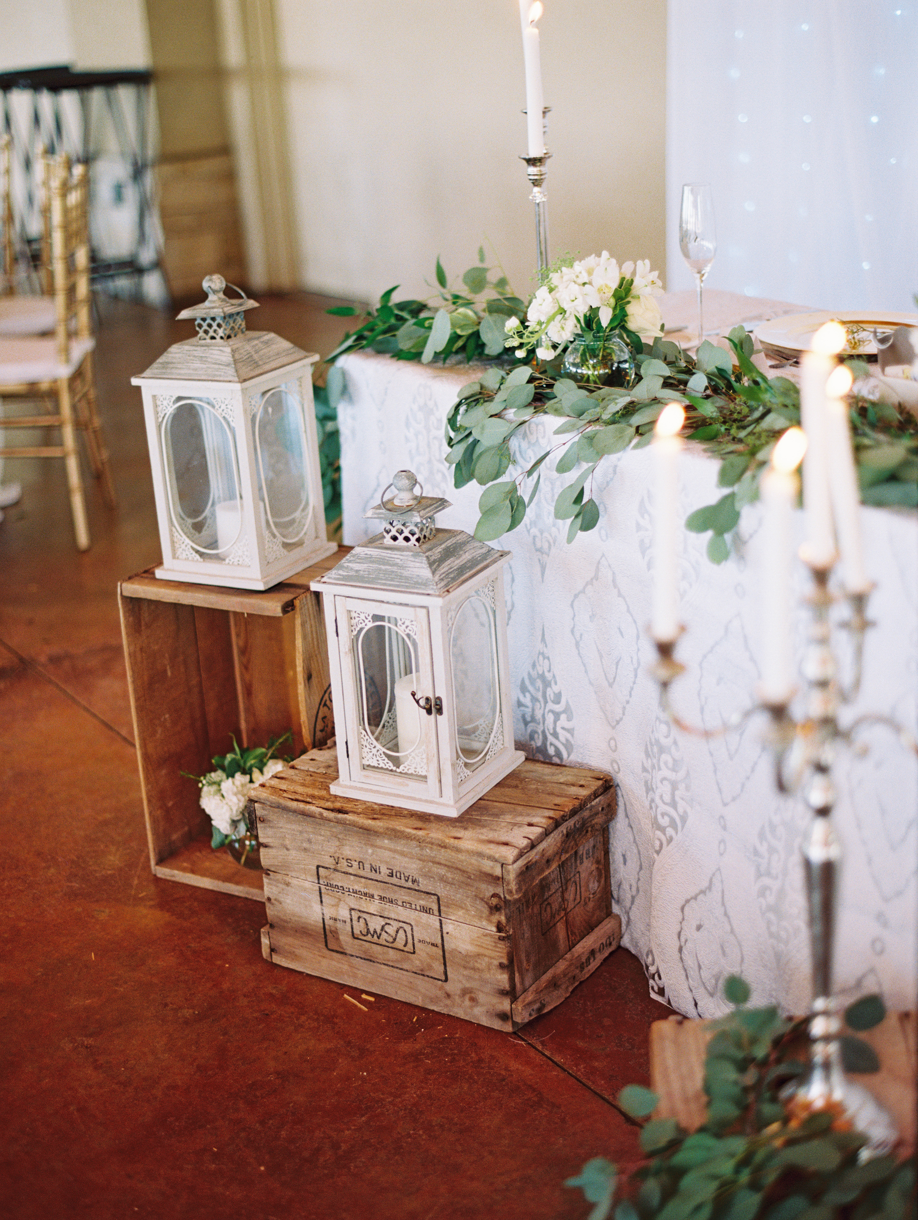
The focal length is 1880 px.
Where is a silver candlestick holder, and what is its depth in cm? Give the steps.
Position in the image: (822, 840)
Edges: (807, 561), (871, 1152)
Size in pixels = sqrt((871 - 807)^2 + (1152 - 561)^2) = 594 px
Real size ≈ 60.9 cm
Depth = focal length * real size / size in pixels = 1880 * 60.9 / 594 = 192.7 cm
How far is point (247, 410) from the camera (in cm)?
270.6
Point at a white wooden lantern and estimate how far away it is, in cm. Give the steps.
Position in the image: (419, 660)
Edges: (407, 472), (427, 811)
Size in pixels = sqrt((427 - 407)^2 + (811 - 472)^2) = 340 px
Real size ≈ 45.7 cm
Depth = focal length * real size / size in pixels = 1880 * 45.7 / 340 = 252.7 cm
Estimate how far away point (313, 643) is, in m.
2.83
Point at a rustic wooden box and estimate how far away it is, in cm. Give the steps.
Position in the image: (441, 889)
Edges: (266, 875), (610, 904)
Size in pixels = sqrt((610 - 266)^2 + (904 - 875)^2) = 345 px
Real size ≈ 47.7 cm
Depth = focal length * real size / size in pixels = 1880 * 47.7 / 345 = 259.9 cm
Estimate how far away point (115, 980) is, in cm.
273.6
